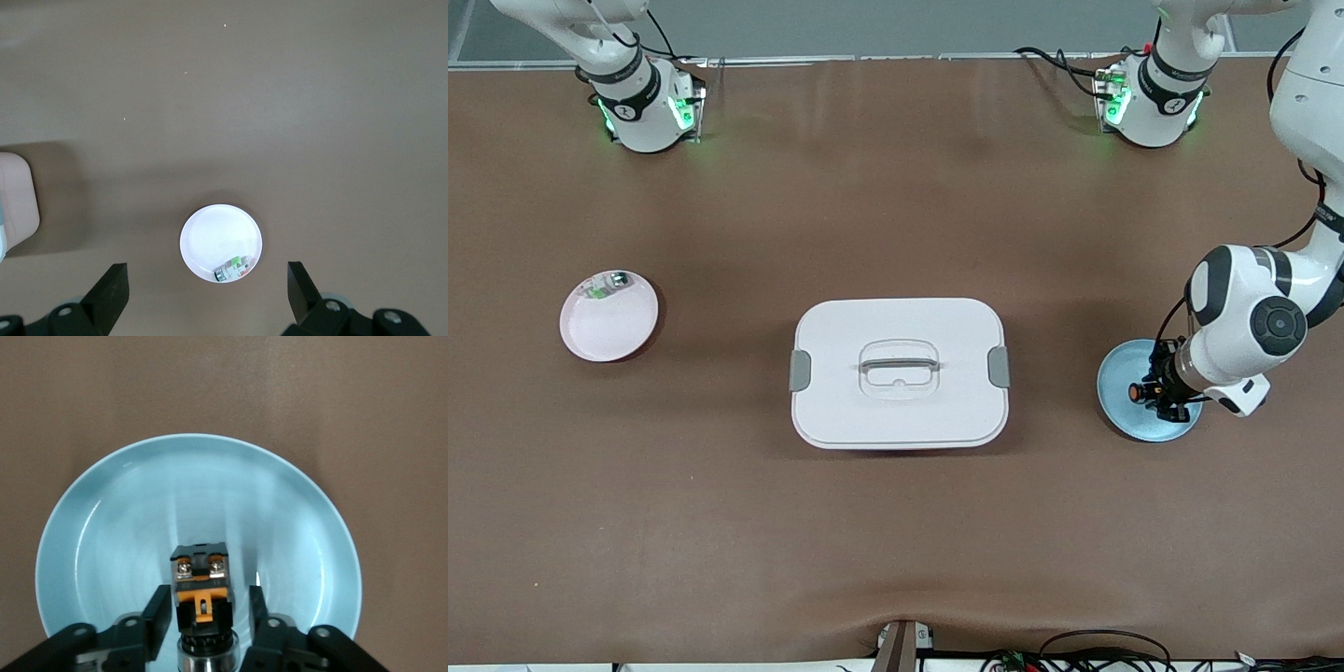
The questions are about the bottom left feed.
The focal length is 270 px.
**ok so the spot at pixel (72, 398) and the switch located at (201, 588), which one is further away from the camera in this shot
Answer in a sentence.**
The spot at pixel (72, 398) is further.

**How far is the blue plate located at (140, 511) from where the picture was taken? Tell me briefly.**
Roughly 16.2 cm from the viewpoint.

**Camera distance of the spot at pixel (290, 488)? Tell me briefly.**
Maybe 14.9 cm.

**The blue plate located at (140, 511) to the spot at pixel (72, 398), how far? Tell me briefly.**
Roughly 7.6 cm in a straight line.

**Work out how far the spot at pixel (218, 620) is from the camera's viewpoint. Tell me briefly.**
13.7 cm, roughly.

**depth of the spot at pixel (85, 558)
Answer in a sentence.**
It's roughly 16.8 cm from the lens.

**Find the depth of the spot at pixel (212, 592). Tell me briefly.**
13.5 cm from the camera.

**How much is the distance from the spot at pixel (212, 592) to the switch located at (201, 588)? Tell me briefly.**
0.6 cm

